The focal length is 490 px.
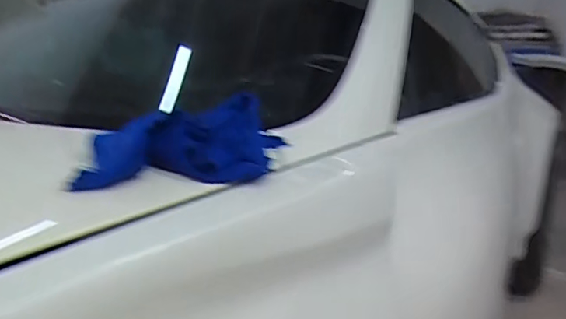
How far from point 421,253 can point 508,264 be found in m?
0.446

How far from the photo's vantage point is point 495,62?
82.47 inches

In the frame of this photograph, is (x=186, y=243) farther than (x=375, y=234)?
No

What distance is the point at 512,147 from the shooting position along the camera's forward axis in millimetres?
1654

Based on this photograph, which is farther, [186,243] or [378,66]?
[378,66]

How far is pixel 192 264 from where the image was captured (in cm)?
41.1

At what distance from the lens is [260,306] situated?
452mm

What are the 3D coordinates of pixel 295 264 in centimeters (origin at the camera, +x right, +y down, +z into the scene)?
(1.3, 10.6, 48.8)

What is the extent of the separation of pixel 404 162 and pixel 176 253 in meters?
0.967

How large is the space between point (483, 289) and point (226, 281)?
1.570 m

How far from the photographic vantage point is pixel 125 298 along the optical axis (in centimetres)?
37.4

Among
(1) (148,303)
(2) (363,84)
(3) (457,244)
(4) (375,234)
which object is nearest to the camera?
(1) (148,303)

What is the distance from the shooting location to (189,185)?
47.5cm

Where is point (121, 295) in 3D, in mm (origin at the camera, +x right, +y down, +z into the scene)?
(-124, 104, 373)

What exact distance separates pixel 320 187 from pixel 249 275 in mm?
144

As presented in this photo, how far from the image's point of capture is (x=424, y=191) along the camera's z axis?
1427 mm

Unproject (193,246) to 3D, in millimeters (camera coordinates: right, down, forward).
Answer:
(-76, 74, 414)

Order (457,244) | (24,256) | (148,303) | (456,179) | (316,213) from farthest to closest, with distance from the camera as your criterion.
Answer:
(457,244) > (456,179) > (316,213) > (148,303) > (24,256)

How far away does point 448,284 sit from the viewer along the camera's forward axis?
169.9 centimetres

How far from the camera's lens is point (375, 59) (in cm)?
103.8

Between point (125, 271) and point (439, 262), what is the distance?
4.774 feet

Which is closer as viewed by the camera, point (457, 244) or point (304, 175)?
point (304, 175)

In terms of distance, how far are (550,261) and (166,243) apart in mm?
2602
